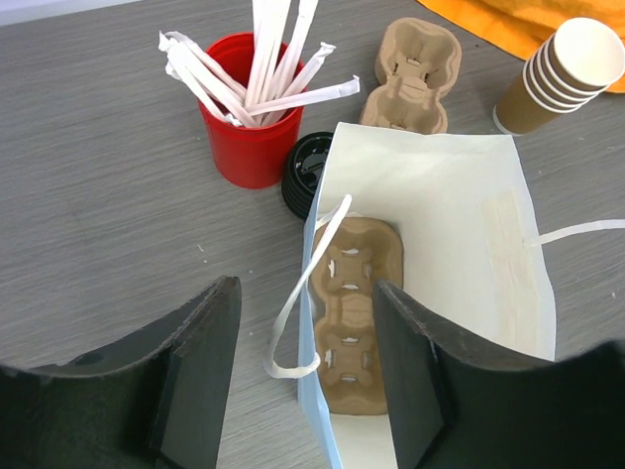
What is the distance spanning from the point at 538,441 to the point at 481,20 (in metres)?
0.70

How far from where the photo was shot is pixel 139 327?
0.44m

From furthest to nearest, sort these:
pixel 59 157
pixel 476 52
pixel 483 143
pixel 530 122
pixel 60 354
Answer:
1. pixel 476 52
2. pixel 530 122
3. pixel 59 157
4. pixel 60 354
5. pixel 483 143

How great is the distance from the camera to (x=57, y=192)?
0.47 metres

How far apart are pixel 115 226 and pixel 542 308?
446 millimetres

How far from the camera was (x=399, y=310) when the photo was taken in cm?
10.3

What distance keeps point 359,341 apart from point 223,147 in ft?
0.89

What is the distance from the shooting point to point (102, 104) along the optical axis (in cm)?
50.0

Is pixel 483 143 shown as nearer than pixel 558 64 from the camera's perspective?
Yes

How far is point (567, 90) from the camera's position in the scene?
0.44 meters

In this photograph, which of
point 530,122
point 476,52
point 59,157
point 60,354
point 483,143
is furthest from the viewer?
point 476,52

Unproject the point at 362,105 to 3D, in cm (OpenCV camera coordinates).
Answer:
(7.0, -18.1, 54.6)

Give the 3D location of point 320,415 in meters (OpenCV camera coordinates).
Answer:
(0.004, 0.095, 0.203)

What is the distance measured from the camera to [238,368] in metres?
0.45

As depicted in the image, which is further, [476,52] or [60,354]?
[476,52]

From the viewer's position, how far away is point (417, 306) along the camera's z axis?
10.7cm

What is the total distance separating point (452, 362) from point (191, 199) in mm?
457

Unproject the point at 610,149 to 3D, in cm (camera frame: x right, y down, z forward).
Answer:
(45.3, -13.0, 58.3)

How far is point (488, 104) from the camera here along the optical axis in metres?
0.57

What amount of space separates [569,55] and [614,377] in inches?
20.30

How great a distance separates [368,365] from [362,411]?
6.2 cm

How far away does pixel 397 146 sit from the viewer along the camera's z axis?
269 mm

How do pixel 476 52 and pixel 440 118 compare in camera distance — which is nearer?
pixel 440 118
